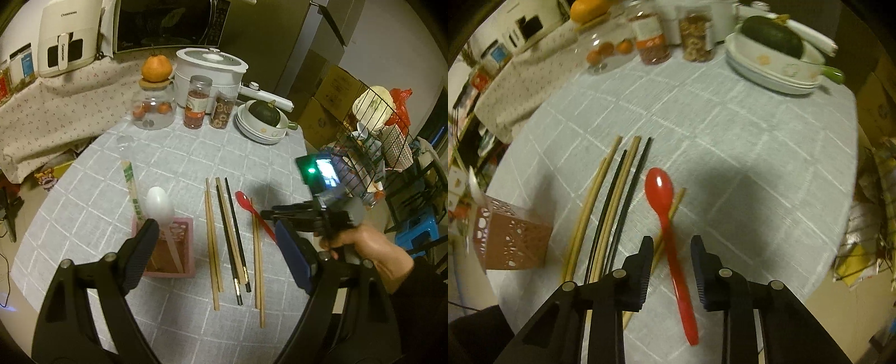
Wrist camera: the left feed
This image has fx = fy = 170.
Question: Depth estimate for point (317, 128), please. (Unit: centimetres)
Answer: roughly 103.4 cm

Question: From where the camera sits, does the red spoon @ (253, 212) lie nearer than the white pot @ (210, 73)?
Answer: yes

Question: Need depth of the white spoon @ (158, 205) from the camera. (Unit: centimetres)
Answer: roughly 18.7 cm

